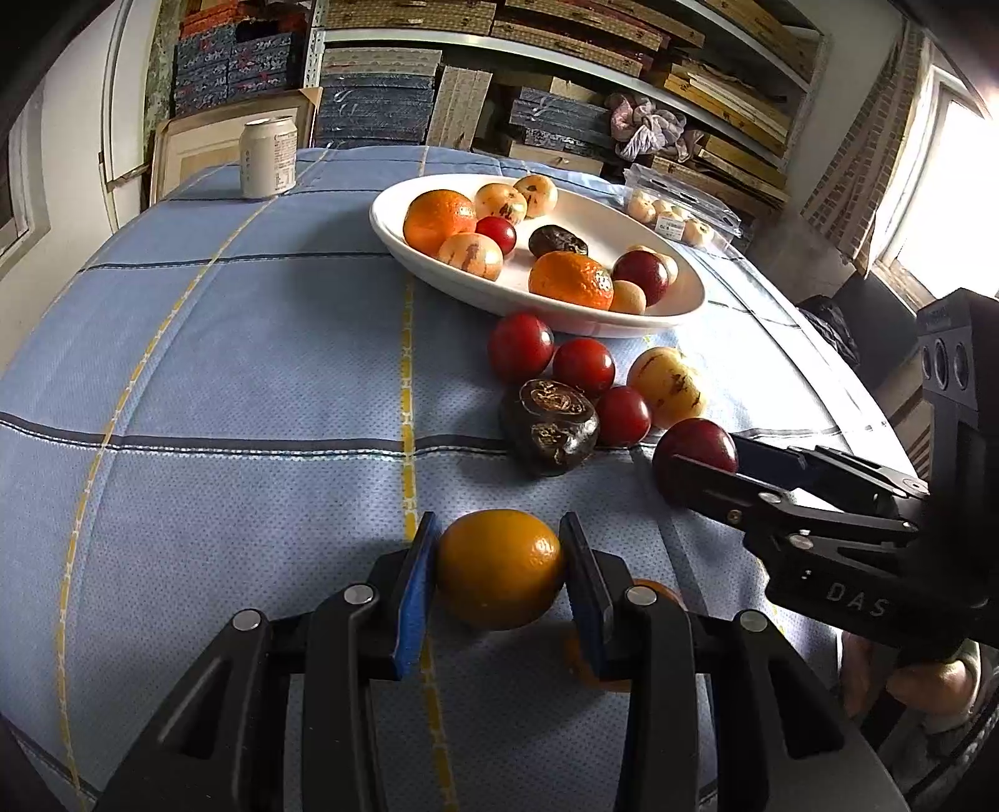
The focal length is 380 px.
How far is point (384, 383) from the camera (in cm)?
17.1
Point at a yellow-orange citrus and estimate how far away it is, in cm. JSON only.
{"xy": [498, 567], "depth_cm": 9.4}
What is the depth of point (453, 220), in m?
0.209
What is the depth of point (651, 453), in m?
0.180
